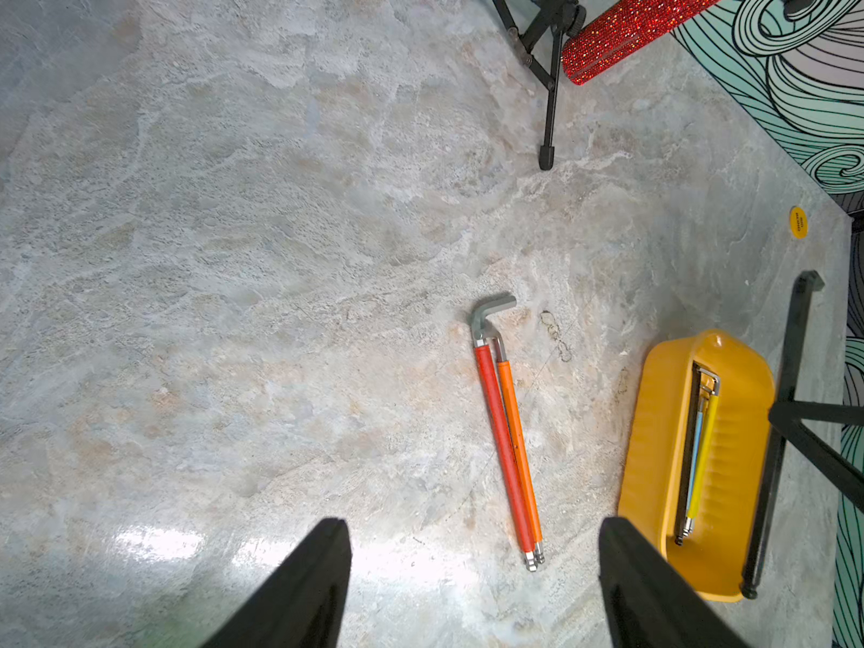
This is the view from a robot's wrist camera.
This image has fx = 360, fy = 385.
fingertip offset to the red glitter microphone: Right: 128 mm; up: 162 mm; forward: 301 mm.
